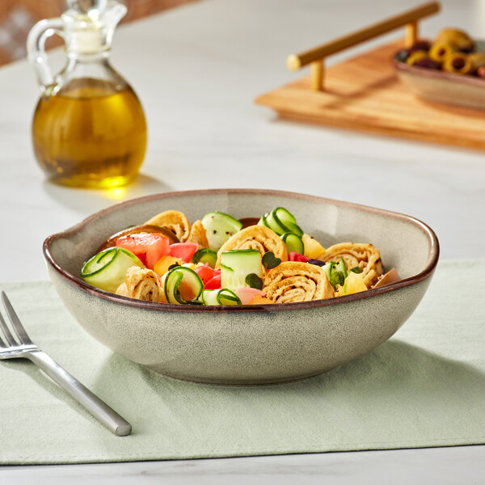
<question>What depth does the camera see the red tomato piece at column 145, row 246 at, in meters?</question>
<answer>about 0.762 metres</answer>
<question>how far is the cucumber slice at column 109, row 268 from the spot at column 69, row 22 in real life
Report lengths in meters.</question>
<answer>about 0.348 metres</answer>
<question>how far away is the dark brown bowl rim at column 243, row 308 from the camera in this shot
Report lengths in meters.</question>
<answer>about 0.671 metres</answer>
